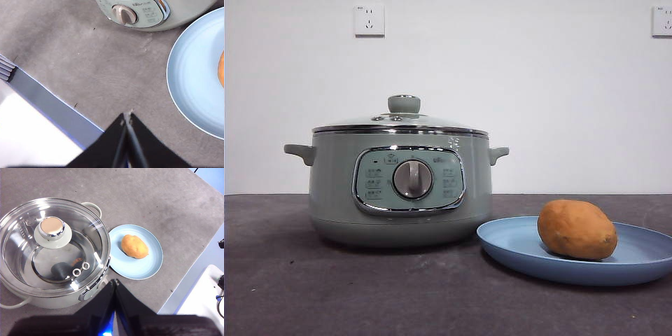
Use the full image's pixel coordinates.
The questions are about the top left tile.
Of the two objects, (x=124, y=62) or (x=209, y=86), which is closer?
(x=209, y=86)

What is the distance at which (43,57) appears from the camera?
53.1 centimetres

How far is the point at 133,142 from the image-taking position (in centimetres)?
10.1

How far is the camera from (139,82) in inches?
15.91

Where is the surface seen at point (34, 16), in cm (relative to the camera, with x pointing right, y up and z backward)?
(-18.8, 16.3, -59.8)

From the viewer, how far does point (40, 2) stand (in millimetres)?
607

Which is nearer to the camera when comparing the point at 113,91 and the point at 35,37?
the point at 113,91

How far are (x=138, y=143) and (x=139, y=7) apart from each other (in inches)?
10.75

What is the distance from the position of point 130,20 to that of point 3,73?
153.9 centimetres

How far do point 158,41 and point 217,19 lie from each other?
0.334 ft

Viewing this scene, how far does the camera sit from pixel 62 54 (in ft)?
1.672

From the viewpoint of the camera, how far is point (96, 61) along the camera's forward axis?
462 millimetres

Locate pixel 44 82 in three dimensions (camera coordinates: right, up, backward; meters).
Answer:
(-0.137, 0.004, -0.504)

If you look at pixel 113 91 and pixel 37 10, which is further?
pixel 37 10

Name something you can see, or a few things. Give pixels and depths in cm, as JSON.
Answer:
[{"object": "plate", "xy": [193, 89], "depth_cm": 35.4}]

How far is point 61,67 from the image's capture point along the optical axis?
19.61 inches

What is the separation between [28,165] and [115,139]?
40.6cm

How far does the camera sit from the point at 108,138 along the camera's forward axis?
0.100 meters
